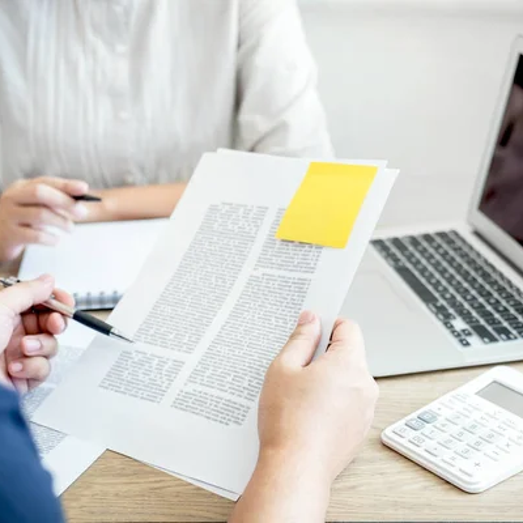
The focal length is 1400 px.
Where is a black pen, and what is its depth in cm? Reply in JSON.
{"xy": [75, 314], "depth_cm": 123.3}
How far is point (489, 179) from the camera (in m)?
1.51
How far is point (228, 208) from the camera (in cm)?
127.2
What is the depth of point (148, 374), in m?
1.19
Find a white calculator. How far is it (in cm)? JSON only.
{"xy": [489, 429], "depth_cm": 117.9}
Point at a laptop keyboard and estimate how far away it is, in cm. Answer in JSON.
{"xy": [464, 289], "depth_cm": 138.4}
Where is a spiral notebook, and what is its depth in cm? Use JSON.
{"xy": [96, 260], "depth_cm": 141.9}
